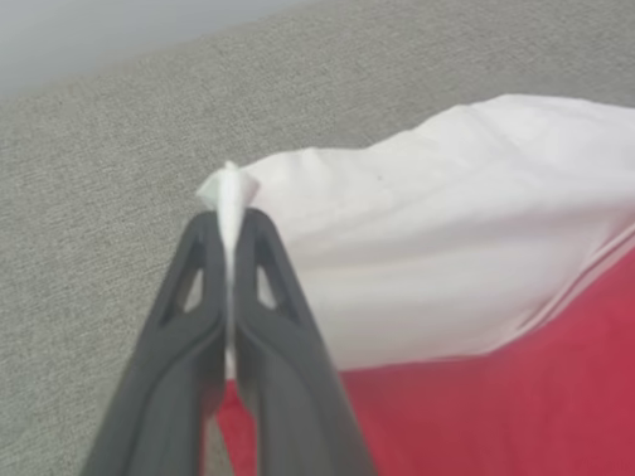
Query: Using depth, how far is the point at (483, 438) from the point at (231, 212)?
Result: Approximately 14.0 centimetres.
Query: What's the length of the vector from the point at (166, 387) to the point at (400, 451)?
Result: Around 14.4 centimetres, point to point.
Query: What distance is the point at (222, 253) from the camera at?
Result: Depth: 9.4 centimetres.
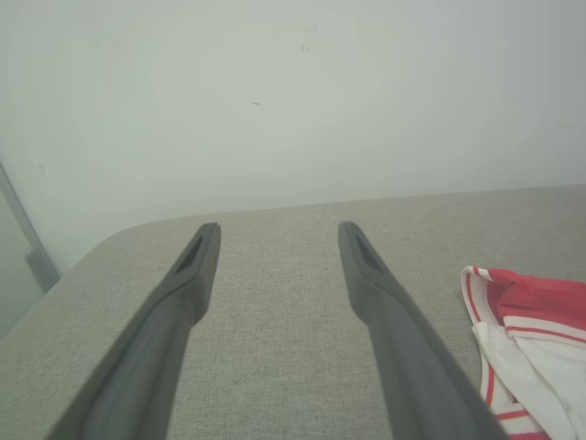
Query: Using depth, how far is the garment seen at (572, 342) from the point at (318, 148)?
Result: Approximately 51.3 centimetres.
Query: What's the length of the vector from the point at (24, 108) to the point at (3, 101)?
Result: Around 4.5 centimetres, point to point.
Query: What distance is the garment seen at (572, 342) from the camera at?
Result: Depth: 22.6 centimetres.
